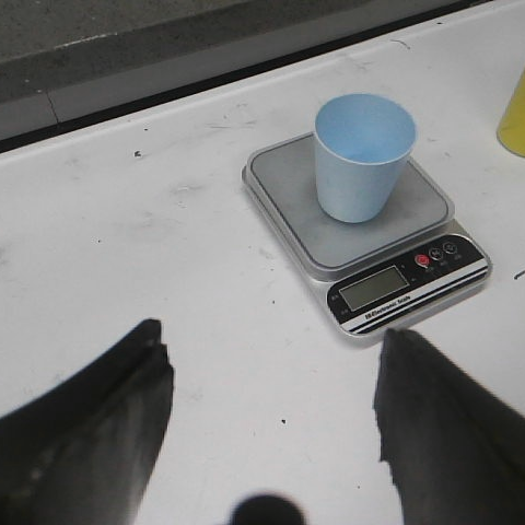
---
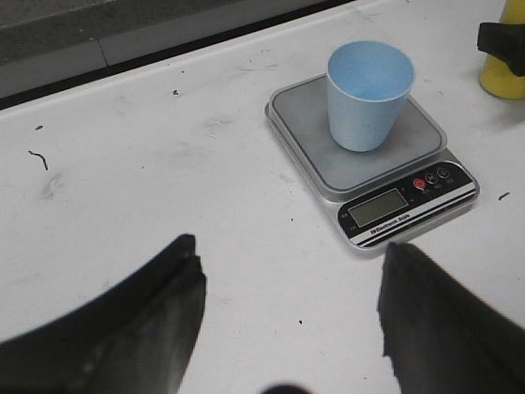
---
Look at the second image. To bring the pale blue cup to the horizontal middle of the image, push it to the left.
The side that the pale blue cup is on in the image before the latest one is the right.
